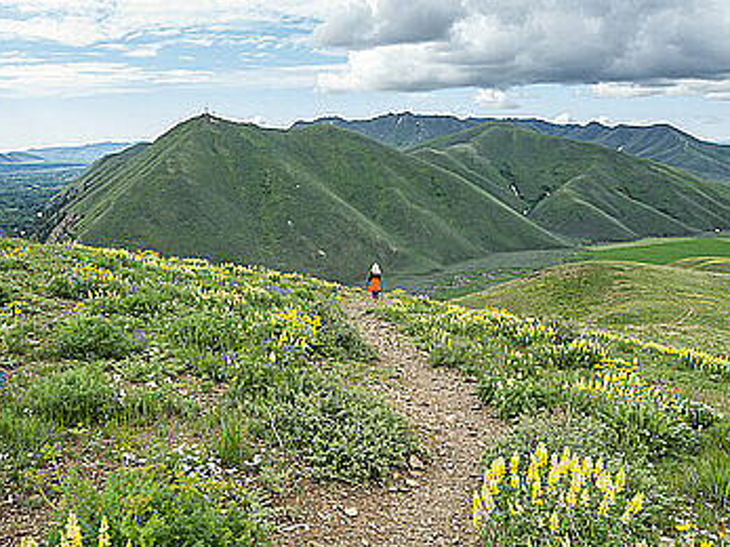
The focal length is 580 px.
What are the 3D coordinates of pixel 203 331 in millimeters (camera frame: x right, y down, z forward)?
(-2887, 1067, 10270)

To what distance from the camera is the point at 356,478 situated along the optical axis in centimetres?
715

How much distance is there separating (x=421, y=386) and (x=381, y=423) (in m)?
3.37

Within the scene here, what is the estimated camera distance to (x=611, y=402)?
356 inches

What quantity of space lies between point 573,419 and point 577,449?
1.50m

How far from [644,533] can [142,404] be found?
5.95m

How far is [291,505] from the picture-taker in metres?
6.33

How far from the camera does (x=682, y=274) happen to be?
4976 centimetres

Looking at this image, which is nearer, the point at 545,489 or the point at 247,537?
the point at 247,537

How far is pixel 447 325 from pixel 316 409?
7.87 meters

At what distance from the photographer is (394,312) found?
17.4 meters

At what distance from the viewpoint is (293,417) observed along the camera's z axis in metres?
7.81

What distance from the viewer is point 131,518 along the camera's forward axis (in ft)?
14.5

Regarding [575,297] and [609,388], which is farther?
[575,297]

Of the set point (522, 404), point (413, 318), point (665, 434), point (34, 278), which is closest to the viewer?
point (665, 434)

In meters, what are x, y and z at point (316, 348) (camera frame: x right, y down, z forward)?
(-1.01, 1.60, 11.99)

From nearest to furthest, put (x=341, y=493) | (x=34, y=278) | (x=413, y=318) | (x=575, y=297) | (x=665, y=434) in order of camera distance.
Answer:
(x=341, y=493) → (x=665, y=434) → (x=34, y=278) → (x=413, y=318) → (x=575, y=297)

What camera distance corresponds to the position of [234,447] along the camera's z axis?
6777 millimetres

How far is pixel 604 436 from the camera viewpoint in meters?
7.96

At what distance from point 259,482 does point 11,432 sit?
265 centimetres

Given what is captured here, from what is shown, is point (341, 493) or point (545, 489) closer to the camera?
point (545, 489)

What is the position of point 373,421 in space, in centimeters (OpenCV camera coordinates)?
(12, 216, 820)

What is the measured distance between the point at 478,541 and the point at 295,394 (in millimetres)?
3506
